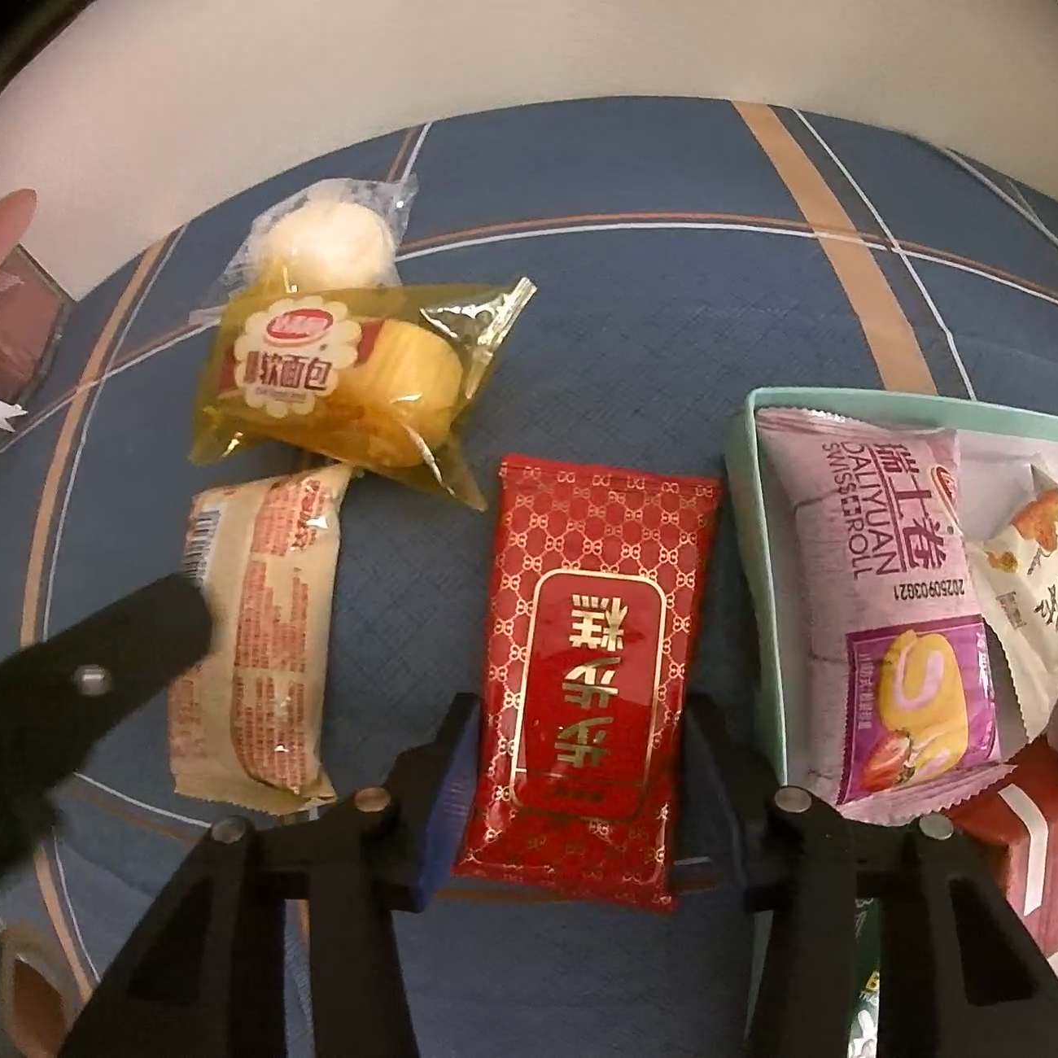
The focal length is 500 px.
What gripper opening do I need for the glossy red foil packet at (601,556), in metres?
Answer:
0.042
